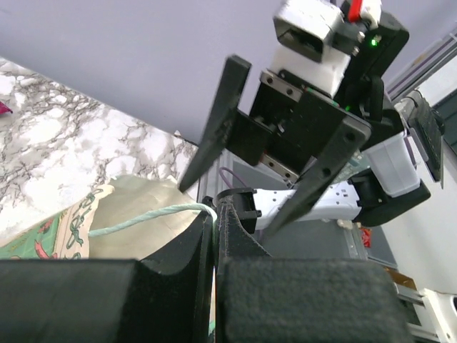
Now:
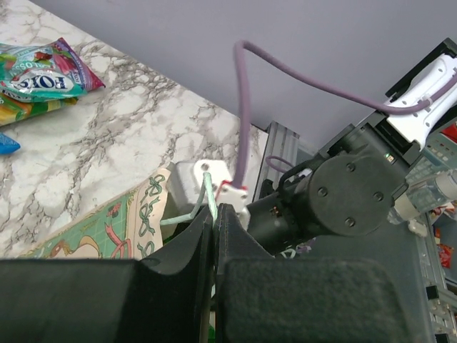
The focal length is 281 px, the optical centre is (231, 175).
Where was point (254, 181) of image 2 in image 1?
[194, 199]
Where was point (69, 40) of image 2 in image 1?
out of view
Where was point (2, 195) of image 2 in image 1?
out of view
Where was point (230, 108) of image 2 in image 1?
[162, 125]
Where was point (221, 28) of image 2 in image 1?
[145, 45]
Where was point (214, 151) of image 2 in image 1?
[149, 174]
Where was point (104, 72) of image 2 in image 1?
[9, 94]
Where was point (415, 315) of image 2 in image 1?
hidden
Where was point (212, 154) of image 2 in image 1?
[147, 177]
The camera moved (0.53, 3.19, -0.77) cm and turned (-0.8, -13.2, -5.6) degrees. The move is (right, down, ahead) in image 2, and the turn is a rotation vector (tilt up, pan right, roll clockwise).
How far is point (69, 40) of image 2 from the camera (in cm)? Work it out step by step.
In image 1: out of view, so can't triangulate
Depth by eye ≈ 62.1 cm
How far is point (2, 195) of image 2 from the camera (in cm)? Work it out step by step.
In image 1: out of view, so can't triangulate
Depth by eye ≈ 40.8 cm
